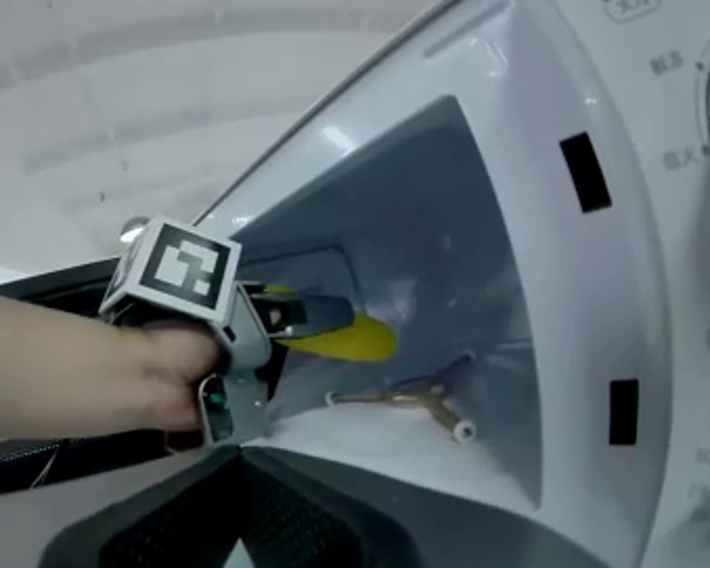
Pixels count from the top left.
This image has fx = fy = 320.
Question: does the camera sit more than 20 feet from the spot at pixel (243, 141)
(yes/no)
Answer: No.

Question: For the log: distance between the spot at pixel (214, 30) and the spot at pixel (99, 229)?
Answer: Approximately 13.8 feet.

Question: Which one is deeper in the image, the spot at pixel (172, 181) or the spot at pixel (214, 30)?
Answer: The spot at pixel (172, 181).

